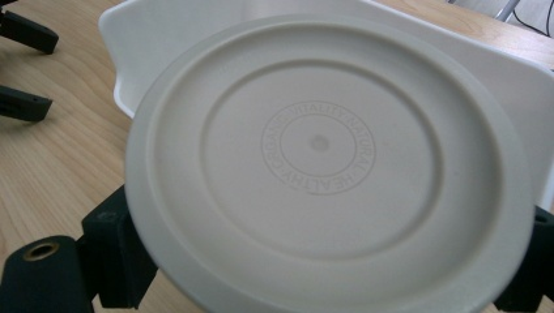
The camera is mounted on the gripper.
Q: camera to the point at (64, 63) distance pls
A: 0.280 metres
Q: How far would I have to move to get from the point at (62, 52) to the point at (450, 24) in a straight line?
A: 0.435 metres
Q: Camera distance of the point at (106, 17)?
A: 0.166 metres
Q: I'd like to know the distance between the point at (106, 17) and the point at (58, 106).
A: 0.127 metres
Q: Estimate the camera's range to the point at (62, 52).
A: 0.290 metres
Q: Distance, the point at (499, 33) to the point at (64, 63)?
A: 0.476 metres
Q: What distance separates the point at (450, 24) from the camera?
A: 0.338 metres
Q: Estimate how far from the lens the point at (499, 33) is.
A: 0.328 metres
